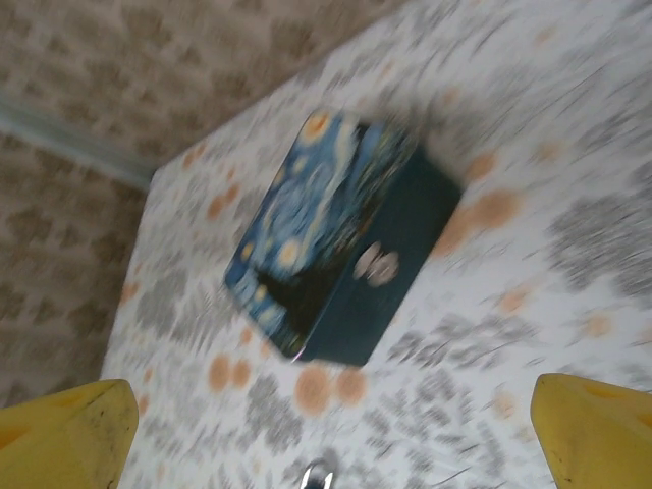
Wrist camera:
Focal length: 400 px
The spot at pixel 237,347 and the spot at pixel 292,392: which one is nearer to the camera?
spot at pixel 292,392

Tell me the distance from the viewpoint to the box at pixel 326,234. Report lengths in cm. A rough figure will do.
28

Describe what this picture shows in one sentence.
A dark teal box with a swirling starry-night painting on its lid sits on a white surface with a grey and orange floral pattern, with two yellow gripper fingers at the lower edges of the view.

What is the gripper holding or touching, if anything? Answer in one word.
Nothing

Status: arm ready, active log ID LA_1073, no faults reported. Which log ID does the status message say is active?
The active log ID is LA_1073.

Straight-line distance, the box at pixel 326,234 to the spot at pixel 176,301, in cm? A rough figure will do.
37

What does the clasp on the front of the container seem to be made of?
It seems to be made of silvery metal.

